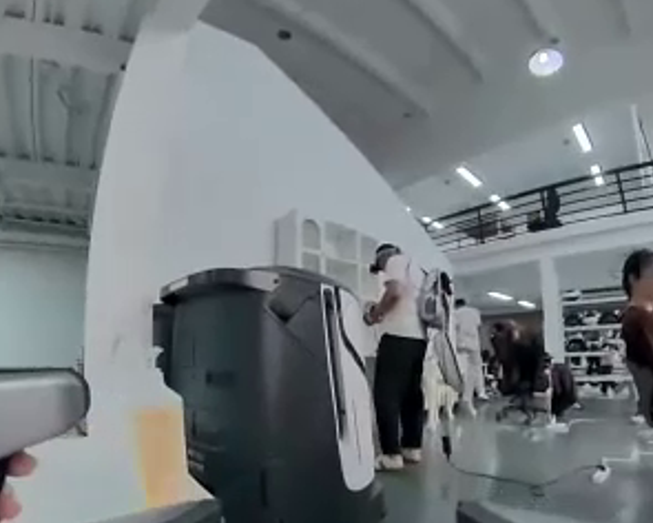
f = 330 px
* **the point at x=127, y=87 depth (from camera):** 1.31 metres
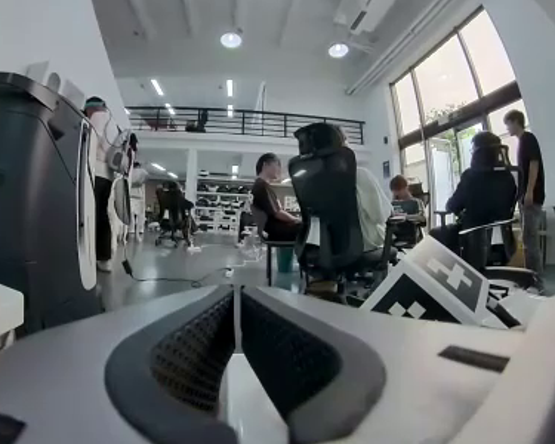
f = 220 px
* **the point at x=324, y=12 depth (from camera):** 4.24 metres
